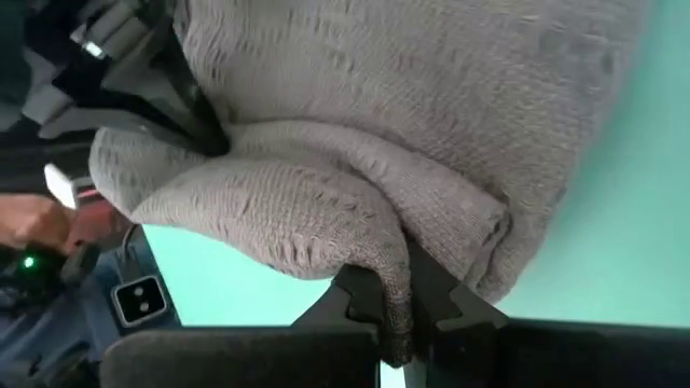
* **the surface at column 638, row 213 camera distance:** 11.8cm.
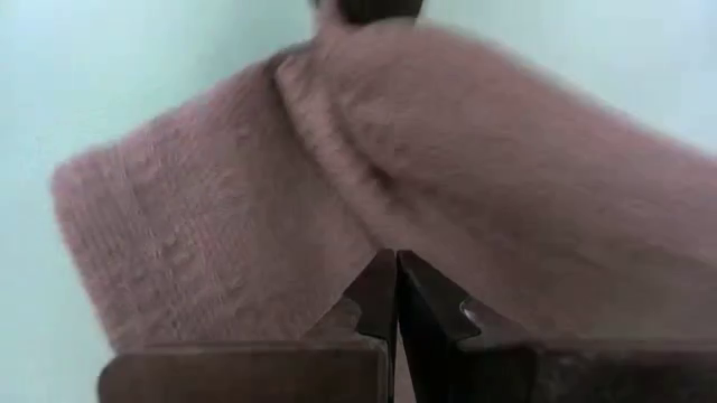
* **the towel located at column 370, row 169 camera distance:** 14.9cm.
